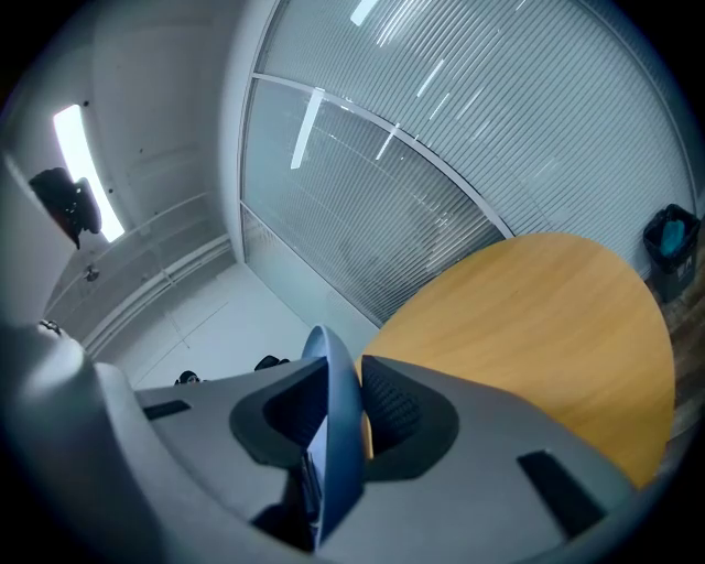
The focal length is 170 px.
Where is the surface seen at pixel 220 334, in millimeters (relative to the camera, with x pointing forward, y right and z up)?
(1856, -1782, -761)

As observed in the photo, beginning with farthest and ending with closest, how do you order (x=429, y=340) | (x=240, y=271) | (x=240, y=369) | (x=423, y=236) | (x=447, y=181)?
(x=240, y=271) > (x=240, y=369) > (x=423, y=236) > (x=447, y=181) > (x=429, y=340)

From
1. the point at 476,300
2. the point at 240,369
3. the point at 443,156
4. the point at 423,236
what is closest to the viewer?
the point at 476,300

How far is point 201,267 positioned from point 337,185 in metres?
2.710

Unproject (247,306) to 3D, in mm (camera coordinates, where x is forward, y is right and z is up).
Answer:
(2143, -1504, -409)

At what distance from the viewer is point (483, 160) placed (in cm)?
43.5

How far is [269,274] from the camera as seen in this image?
1945mm

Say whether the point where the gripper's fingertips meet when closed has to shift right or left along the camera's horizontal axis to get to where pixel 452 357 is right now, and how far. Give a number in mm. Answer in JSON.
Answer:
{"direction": "right", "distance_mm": 234}

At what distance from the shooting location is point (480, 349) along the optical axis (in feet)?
0.894

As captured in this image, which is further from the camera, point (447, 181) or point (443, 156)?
point (447, 181)

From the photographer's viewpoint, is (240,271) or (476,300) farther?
(240,271)

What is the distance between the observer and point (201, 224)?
2.172m

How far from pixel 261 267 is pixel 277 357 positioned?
1205mm

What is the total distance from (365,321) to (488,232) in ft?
3.565

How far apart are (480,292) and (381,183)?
24.08 inches

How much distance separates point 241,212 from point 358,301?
149.0 centimetres

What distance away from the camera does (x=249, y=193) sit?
124.9cm

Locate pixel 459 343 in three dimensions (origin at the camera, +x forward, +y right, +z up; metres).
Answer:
(0.339, 0.254, -0.153)

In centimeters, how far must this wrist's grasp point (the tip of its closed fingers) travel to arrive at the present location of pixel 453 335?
39.3

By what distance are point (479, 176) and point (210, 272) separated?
3198mm

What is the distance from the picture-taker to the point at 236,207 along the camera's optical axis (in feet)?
4.826

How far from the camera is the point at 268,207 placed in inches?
48.34

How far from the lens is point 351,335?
1671mm

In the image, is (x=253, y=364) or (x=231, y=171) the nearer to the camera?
(x=231, y=171)

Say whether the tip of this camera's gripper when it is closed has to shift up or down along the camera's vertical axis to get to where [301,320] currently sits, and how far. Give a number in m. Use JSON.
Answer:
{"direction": "down", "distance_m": 0.535}

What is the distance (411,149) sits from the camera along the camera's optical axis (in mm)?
552

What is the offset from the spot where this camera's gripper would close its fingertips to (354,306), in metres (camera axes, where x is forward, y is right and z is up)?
(1.255, 0.023, -0.183)
